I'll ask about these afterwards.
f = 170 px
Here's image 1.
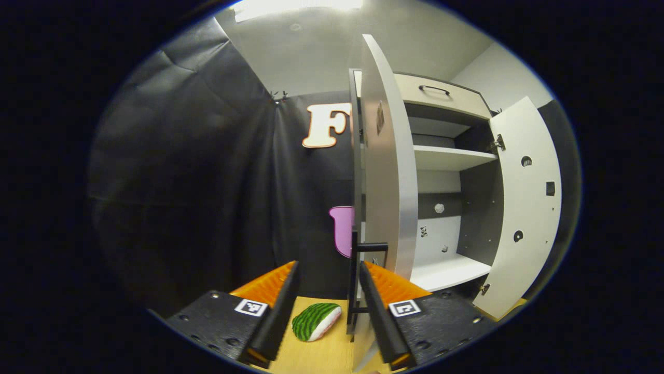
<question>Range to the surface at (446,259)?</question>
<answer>about 53 cm</answer>
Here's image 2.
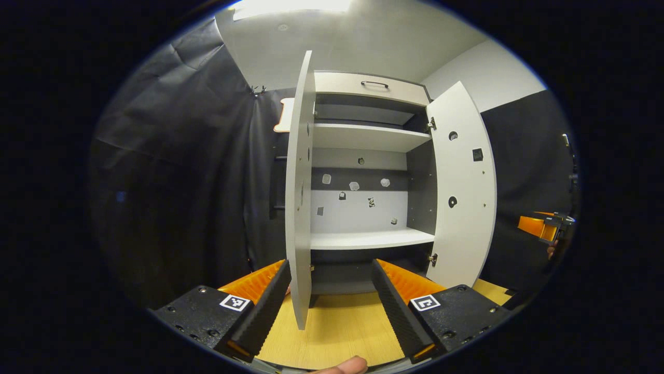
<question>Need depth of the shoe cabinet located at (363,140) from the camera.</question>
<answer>about 64 cm</answer>
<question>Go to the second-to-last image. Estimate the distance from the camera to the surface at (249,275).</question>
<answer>about 54 cm</answer>
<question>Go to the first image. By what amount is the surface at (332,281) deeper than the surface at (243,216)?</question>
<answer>about 18 cm</answer>
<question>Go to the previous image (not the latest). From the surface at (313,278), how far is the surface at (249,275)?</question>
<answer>about 34 cm</answer>
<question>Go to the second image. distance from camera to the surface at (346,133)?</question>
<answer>about 57 cm</answer>
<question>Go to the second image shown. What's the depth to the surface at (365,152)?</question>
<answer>about 78 cm</answer>
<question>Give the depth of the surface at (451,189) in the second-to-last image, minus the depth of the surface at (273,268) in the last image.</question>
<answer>45 cm</answer>
